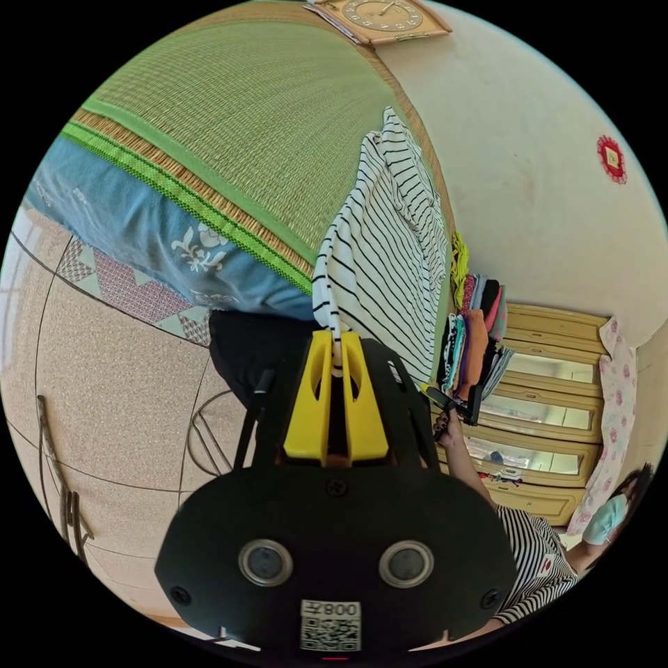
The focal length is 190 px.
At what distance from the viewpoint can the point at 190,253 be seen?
14.8cm

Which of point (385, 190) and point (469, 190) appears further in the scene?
point (469, 190)

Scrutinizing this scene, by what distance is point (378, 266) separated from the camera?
314 millimetres

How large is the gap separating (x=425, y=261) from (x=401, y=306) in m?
0.239

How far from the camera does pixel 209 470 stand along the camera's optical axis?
65.9 cm

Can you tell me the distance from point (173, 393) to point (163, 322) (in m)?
0.262

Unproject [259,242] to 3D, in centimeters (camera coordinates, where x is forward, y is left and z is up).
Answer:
(15.3, 6.9, 8.7)

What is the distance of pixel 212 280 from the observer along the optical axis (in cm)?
20.3

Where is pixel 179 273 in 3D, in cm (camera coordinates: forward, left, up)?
(18.2, 18.9, 8.0)

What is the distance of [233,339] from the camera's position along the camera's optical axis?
0.312 meters

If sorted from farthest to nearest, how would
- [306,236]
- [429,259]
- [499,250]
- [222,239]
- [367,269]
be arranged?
1. [499,250]
2. [429,259]
3. [367,269]
4. [306,236]
5. [222,239]

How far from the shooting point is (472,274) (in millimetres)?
1413

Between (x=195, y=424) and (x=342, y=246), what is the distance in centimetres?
82.8

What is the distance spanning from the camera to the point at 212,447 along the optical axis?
654 mm

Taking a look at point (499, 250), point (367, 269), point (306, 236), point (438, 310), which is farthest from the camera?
point (499, 250)

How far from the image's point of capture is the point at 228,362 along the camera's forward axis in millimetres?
288

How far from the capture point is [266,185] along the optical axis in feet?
0.479

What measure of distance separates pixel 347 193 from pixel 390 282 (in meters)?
0.178

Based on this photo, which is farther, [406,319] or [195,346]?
[195,346]

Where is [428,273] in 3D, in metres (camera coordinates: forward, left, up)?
(0.537, -0.281, 0.205)

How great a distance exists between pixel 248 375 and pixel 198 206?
217mm

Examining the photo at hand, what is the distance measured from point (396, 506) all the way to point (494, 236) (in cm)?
164.5

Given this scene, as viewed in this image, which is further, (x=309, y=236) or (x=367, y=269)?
(x=367, y=269)
